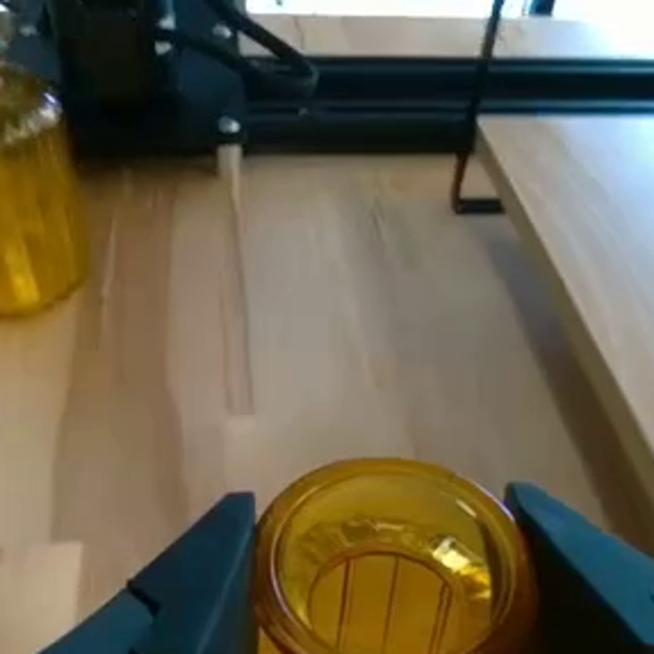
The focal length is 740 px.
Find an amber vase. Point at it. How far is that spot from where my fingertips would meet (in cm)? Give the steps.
Where the fingertips would meet: pixel (377, 522), depth: about 10.9 cm
Amber vase: pixel (395, 582), depth: about 8.8 cm
Forward = object depth - fingertip depth = 8.8 - 10.9 = -2.1 cm
Right of the fingertips: about 0.0 cm
Down from the fingertips: about 0.4 cm
Straight-line distance = sqrt(forward^2 + right^2 + down^2) = sqrt((-2.1)^2 + 0.0^2 + 0.4^2) = 2.1 cm
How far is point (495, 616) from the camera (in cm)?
8.2
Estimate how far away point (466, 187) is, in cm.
36.3
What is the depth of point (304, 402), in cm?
26.7
